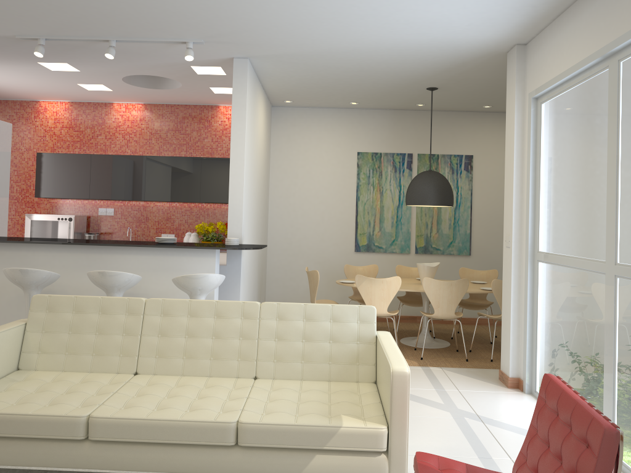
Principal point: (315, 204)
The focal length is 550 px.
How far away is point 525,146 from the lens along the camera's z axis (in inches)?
199

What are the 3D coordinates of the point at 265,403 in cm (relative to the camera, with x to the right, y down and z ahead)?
(-28, 113, 310)

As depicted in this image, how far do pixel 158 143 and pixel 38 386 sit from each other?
5457 mm

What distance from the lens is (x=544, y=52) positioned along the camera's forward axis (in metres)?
4.66

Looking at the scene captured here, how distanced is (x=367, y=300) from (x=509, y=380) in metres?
1.69

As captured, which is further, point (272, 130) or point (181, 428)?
point (272, 130)

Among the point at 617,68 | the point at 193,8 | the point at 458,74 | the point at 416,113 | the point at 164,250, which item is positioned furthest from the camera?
the point at 416,113

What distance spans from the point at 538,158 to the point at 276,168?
4.27m

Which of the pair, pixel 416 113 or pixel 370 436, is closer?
pixel 370 436

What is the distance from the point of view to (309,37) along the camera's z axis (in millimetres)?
5111

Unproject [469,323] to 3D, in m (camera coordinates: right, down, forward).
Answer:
(2.29, 1.78, 8.12)

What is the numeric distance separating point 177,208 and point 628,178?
6.33 m

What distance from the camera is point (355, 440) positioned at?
280cm

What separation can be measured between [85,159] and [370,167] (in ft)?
13.7

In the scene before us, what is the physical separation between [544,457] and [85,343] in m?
2.83

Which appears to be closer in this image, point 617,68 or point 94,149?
point 617,68

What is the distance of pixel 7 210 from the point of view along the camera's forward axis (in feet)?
21.1

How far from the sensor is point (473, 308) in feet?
22.9

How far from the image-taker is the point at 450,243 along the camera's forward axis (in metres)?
8.15

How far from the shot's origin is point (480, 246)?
816 cm

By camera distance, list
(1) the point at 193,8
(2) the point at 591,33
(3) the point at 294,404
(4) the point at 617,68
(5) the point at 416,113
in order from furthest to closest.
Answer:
1. (5) the point at 416,113
2. (1) the point at 193,8
3. (2) the point at 591,33
4. (4) the point at 617,68
5. (3) the point at 294,404

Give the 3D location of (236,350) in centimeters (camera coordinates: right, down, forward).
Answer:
(-52, 97, 360)

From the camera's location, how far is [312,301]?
261 inches
